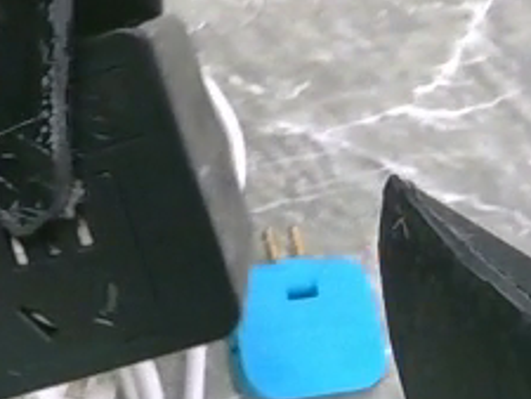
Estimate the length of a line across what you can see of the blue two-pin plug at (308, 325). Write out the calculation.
Real span ≈ 7.6 cm
Edge pixels: (296, 228), (317, 397)
Apparent span = √((317 - 296)² + (397 - 228)²) = 170 px
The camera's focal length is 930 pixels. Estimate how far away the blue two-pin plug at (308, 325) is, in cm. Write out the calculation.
Distance from the camera = focal length · real span / apparent span = 930 · 7.6 / 170 = 41.6 cm
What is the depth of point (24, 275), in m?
0.17
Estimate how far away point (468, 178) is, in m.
0.46
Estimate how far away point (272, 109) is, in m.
0.44
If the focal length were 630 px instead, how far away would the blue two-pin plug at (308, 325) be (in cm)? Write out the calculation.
Distance from the camera = focal length · real span / apparent span = 630 · 7.6 / 170 = 28.2 cm
